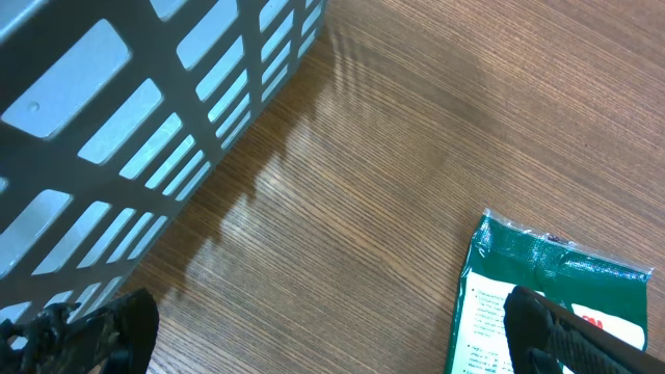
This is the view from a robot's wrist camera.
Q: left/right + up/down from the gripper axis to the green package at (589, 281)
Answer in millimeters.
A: In gripper coordinates, pointing the fingers straight at the green package at (589, 281) calls for a shift of 184 millimeters right and 93 millimeters down.
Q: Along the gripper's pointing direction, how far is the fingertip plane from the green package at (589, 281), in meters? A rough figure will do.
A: 0.11 meters from the fingertips.
